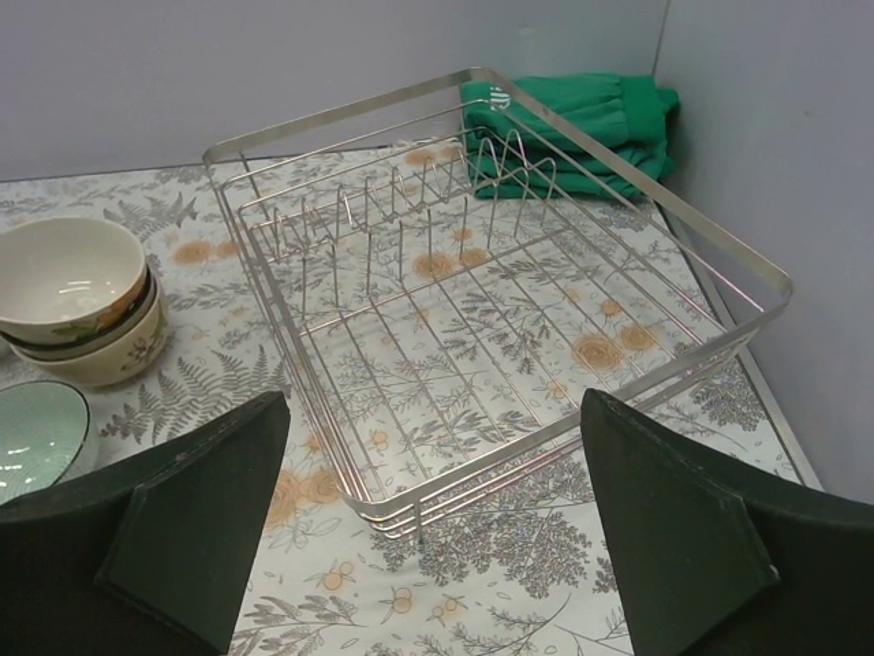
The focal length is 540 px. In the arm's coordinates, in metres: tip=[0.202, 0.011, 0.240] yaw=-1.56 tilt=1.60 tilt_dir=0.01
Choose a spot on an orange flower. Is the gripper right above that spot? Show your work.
Orange flower: at (596, 351)
Spot straight below the gripper: (464, 621)
Gap right in the picture ≈ 0.116 m
Gap up in the picture ≈ 0.203 m
Picture right, in the arm's axes = (cos(yaw), sin(yaw)) = (cos(-1.56), sin(-1.56)) = (0.011, -1.000)
Picture up, in the arm's axes = (-sin(yaw), cos(yaw)) = (1.000, 0.011)
Move = gap right × picture right + gap up × picture up = 0.116 × (0.011, -1.000) + 0.203 × (1.000, 0.011) = (0.204, -0.114) m
New position = tip + move = (0.202, 0.011) + (0.204, -0.114) = (0.406, -0.103) m
Length of the move = √(0.204² + (-0.114)²) = 0.234 m
Lined up (within 0.02 m)? 0.234 ≥ 0.02, so no
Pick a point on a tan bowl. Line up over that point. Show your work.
Tan bowl: at (119, 361)
Spot straight below the gripper: (464, 621)
Gap right in the picture ≈ -0.262 m
Gap up in the picture ≈ 0.176 m
Picture right, in the arm's axes = (cos(yaw), sin(yaw)) = (cos(-1.56), sin(-1.56)) = (0.011, -1.000)
Picture up, in the arm's axes = (-sin(yaw), cos(yaw)) = (1.000, 0.011)
Move = gap right × picture right + gap up × picture up = -0.262 × (0.011, -1.000) + 0.176 × (1.000, 0.011) = (0.173, 0.264) m
New position = tip + move = (0.202, 0.011) + (0.173, 0.264) = (0.375, 0.275) m
Length of the move = √(0.173² + 0.264²) = 0.316 m
Lined up before moving (within 0.02 m)? 0.316 ≥ 0.02, so no
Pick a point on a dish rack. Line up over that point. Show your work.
Dish rack: at (447, 320)
Spot straight below the gripper: (464, 621)
Gap right in the picture ≈ -0.007 m
Gap up in the picture ≈ 0.245 m
Picture right, in the arm's axes = (cos(yaw), sin(yaw)) = (cos(-1.56), sin(-1.56)) = (0.011, -1.000)
Picture up, in the arm's axes = (-sin(yaw), cos(yaw)) = (1.000, 0.011)
Move = gap right × picture right + gap up × picture up = -0.007 × (0.011, -1.000) + 0.245 × (1.000, 0.011) = (0.245, 0.010) m
New position = tip + move = (0.202, 0.011) + (0.245, 0.010) = (0.447, 0.021) m
Length of the move = √(0.245² + 0.010²) = 0.245 m
Lined up before moving (within 0.02 m)? 0.245 ≥ 0.02, so no
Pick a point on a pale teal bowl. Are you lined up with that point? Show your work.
Pale teal bowl: at (44, 413)
Spot straight below the gripper: (464, 621)
Gap right in the picture ≈ -0.304 m
Gap up in the picture ≈ 0.131 m
Picture right, in the arm's axes = (cos(yaw), sin(yaw)) = (cos(-1.56), sin(-1.56)) = (0.011, -1.000)
Picture up, in the arm's axes = (-sin(yaw), cos(yaw)) = (1.000, 0.011)
Move = gap right × picture right + gap up × picture up = -0.304 × (0.011, -1.000) + 0.131 × (1.000, 0.011) = (0.128, 0.305) m
New position = tip + move = (0.202, 0.011) + (0.128, 0.305) = (0.330, 0.316) m
Length of the move = √(0.128² + 0.305²) = 0.331 m
Lined up (within 0.02 m)? 0.331 ≥ 0.02, so no
